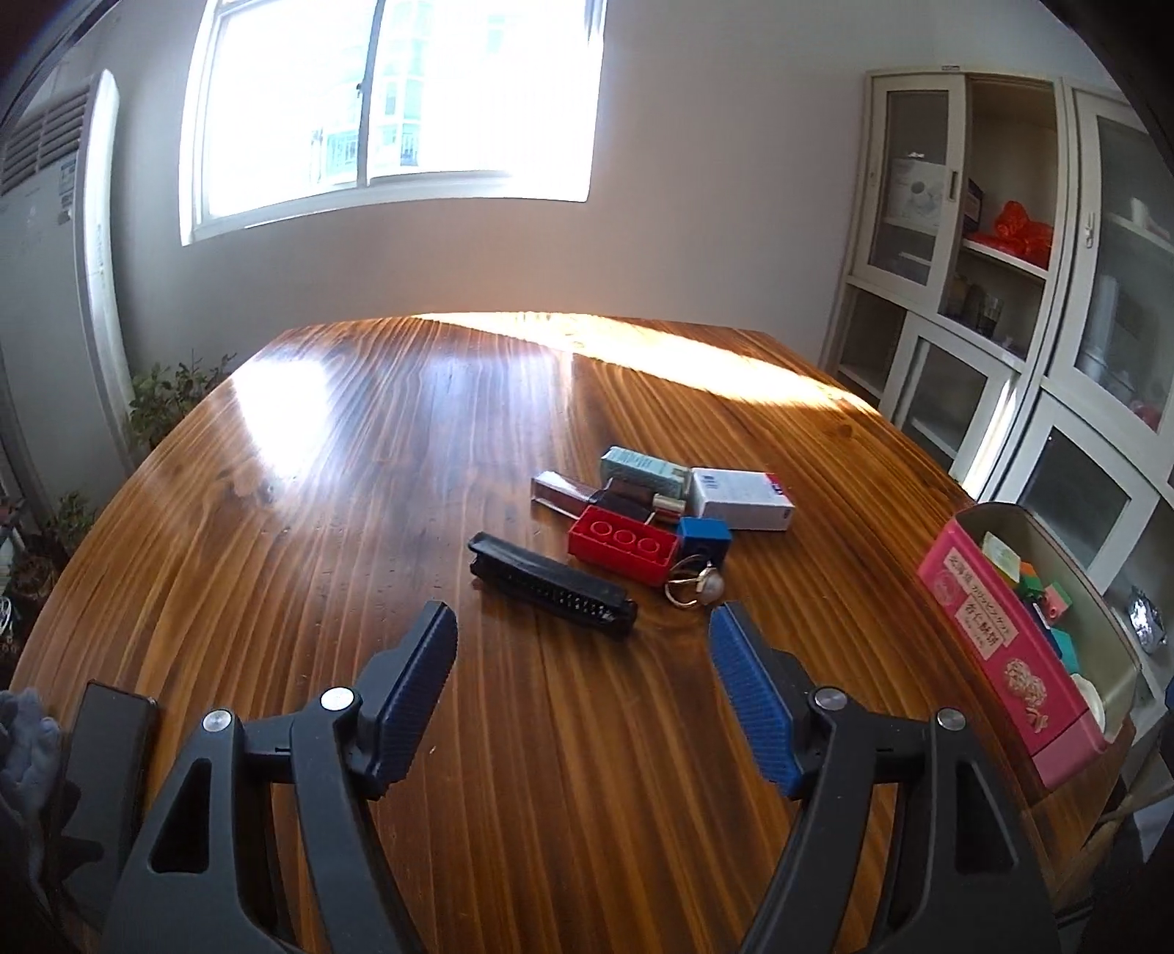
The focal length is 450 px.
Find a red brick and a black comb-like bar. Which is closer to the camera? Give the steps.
Red brick: pixel (623, 544), depth ≈ 27.1 cm
Black comb-like bar: pixel (550, 583), depth ≈ 23.5 cm
Depths: 23.5 < 27.1
Answer: black comb-like bar
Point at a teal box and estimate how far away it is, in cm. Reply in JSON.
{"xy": [644, 470], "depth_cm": 33.5}
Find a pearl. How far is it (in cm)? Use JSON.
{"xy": [696, 583], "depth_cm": 25.4}
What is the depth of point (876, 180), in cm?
99.7
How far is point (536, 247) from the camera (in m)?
1.160
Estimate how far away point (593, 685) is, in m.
0.214
